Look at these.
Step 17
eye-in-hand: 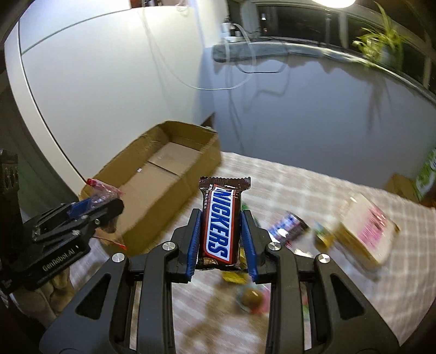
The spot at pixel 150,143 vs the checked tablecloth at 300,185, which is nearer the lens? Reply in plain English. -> The checked tablecloth at 300,185.
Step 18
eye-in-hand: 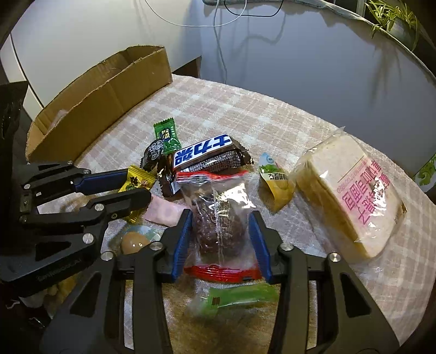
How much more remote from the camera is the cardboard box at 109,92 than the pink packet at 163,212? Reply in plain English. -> 34 mm behind.
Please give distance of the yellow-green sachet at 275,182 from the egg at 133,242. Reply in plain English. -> Around 115 mm.
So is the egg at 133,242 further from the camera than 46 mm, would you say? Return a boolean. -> True
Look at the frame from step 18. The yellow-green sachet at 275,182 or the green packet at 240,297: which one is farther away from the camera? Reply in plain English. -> The yellow-green sachet, it's more distant.
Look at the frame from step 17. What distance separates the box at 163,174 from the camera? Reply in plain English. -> The camera is 325 mm from the box at 163,174.
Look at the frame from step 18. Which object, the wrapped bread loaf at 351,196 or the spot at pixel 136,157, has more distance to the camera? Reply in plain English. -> The spot at pixel 136,157 is the farther one.
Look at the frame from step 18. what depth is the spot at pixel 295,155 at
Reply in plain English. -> About 156 mm.
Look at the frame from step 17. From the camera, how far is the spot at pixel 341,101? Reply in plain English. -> 463 mm or so.
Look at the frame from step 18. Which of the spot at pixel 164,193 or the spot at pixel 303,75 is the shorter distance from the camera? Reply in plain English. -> The spot at pixel 164,193, it seems.
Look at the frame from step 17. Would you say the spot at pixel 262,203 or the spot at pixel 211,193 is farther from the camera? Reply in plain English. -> The spot at pixel 262,203, it's more distant.
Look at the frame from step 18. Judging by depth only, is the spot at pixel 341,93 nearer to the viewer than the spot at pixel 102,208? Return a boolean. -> False
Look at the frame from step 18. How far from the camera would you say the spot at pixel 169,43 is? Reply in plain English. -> I'd say 447 mm.
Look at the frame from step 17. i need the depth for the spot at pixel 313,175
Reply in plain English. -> It's about 274 mm away.
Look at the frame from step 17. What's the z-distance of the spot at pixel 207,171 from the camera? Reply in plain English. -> Close to 291 mm.
